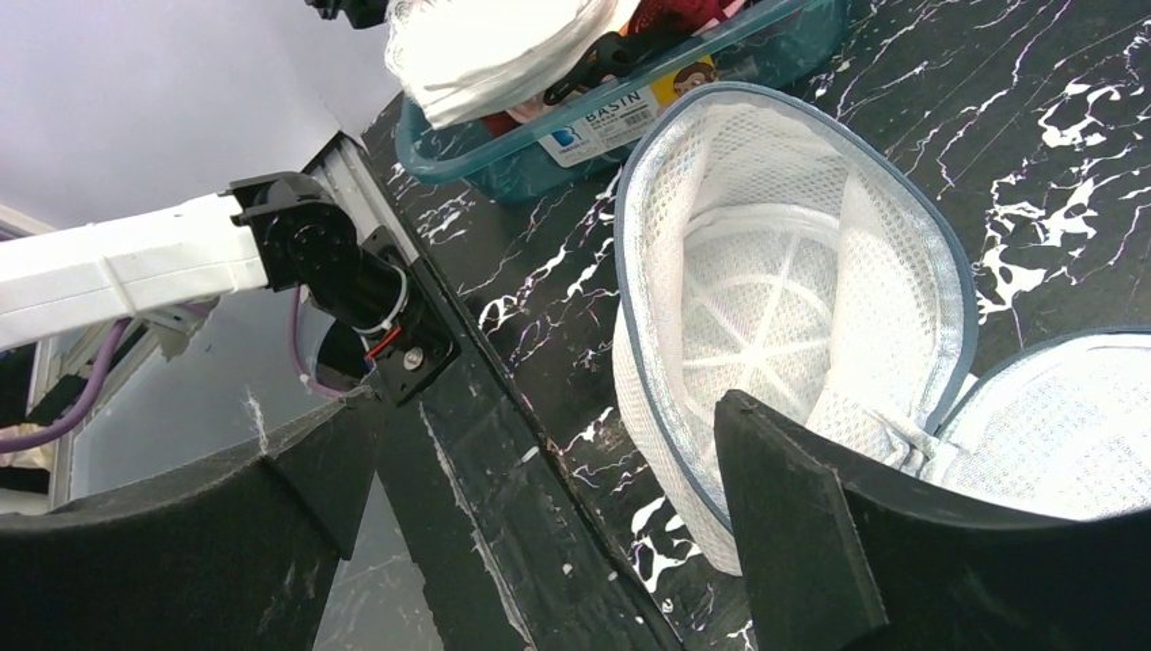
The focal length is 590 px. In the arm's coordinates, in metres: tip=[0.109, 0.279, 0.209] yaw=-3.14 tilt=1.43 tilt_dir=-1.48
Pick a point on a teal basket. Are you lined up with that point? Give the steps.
Teal basket: at (781, 37)
Where the gripper would land if it went straight down: (688, 488)
Offset right in the image ≈ 0.075 m
Offset up in the image ≈ 0.274 m
Image right, in the arm's axes = (cos(yaw), sin(yaw)) = (cos(-3.14), sin(-3.14)) = (-1.000, -0.002)
Image up, in the arm's axes = (-sin(yaw), cos(yaw)) = (0.002, -1.000)
Move = offset right × image right + offset up × image up = 0.075 × (-1.000, -0.002) + 0.274 × (0.002, -1.000) = (-0.074, -0.274) m
Target = tip + move = (0.109, 0.279) + (-0.074, -0.274) = (0.035, 0.005) m
Distance to move = √((-0.074)² + (-0.274)²) = 0.284 m
Lined up (within 0.02 m)? 0.284 ≥ 0.02, so no
